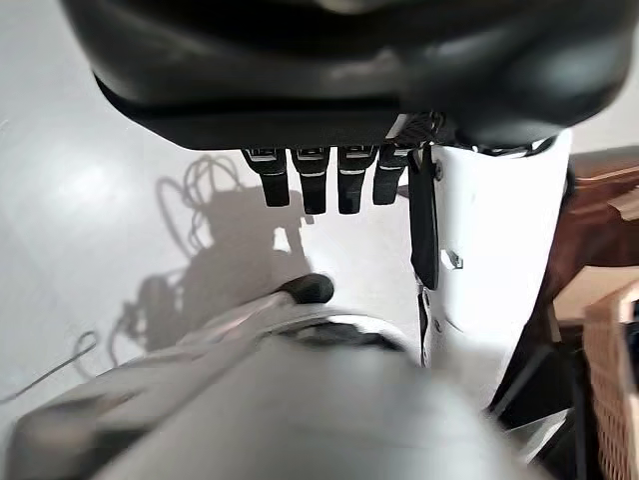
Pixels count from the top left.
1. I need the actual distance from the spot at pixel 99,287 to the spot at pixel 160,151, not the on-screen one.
Around 230 mm.
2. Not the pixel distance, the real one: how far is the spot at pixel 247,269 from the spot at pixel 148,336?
Around 181 mm.
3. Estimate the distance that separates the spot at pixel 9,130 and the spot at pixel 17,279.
Around 226 mm.
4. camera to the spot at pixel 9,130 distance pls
Around 485 mm.
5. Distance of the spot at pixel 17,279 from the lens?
Around 487 mm.
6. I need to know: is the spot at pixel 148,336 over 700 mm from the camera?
No.
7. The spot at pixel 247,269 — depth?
Around 514 mm.
